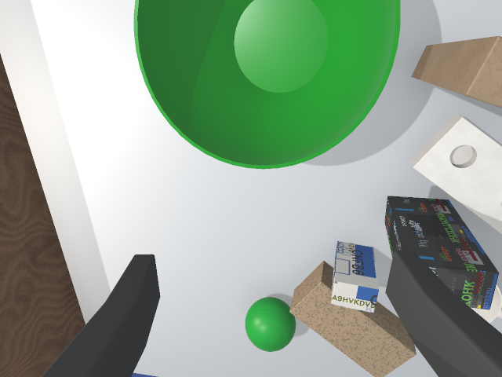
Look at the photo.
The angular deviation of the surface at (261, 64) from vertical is 90 deg.
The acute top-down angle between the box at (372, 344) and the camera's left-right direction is 35 deg.
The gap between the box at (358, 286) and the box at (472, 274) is 1.4 in.
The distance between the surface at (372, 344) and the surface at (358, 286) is 4.5 in.
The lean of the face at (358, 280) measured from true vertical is 0 deg.
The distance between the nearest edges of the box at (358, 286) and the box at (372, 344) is 0.3 in.
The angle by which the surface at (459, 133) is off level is 0 deg.
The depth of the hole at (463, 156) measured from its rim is 0.5 in.
